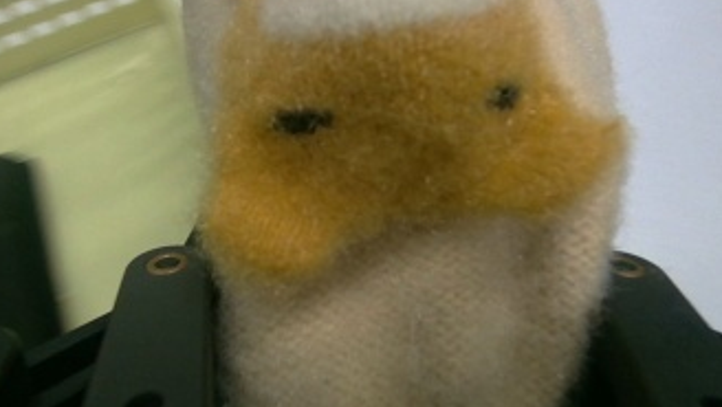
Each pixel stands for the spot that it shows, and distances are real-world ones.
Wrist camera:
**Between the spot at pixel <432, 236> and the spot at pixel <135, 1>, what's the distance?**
Roughly 0.252m.

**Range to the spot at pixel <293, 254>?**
Its depth is about 0.062m.

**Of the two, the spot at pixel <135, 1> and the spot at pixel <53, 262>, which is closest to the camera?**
The spot at pixel <53, 262>, I think.

